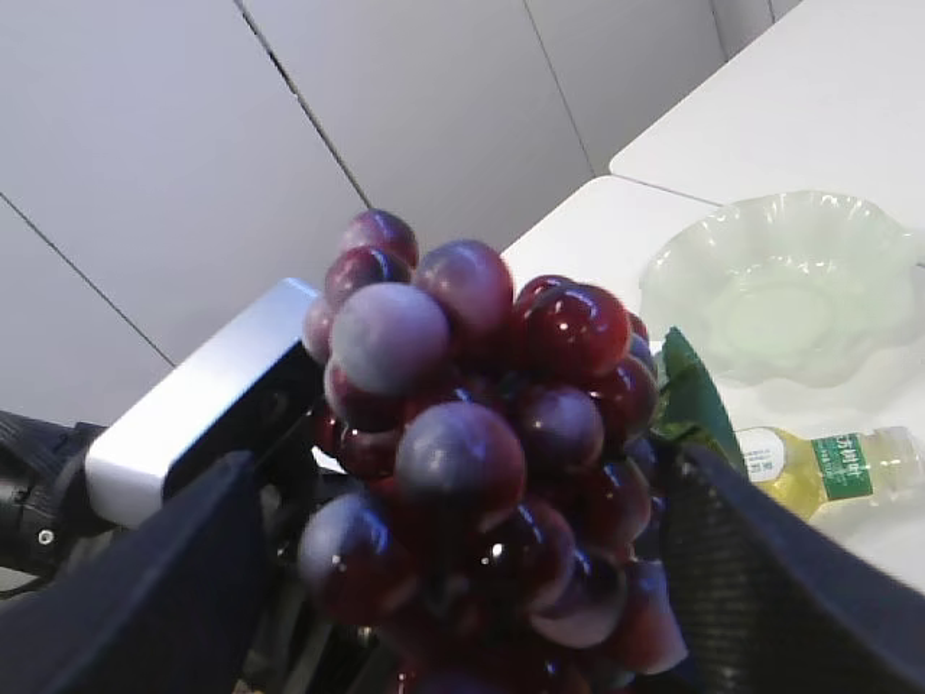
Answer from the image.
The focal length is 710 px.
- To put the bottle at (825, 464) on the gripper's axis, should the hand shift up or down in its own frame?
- Down.
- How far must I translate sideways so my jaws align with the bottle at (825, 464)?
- Right 25 centimetres.
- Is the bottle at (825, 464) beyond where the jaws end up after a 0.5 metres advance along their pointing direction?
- No.
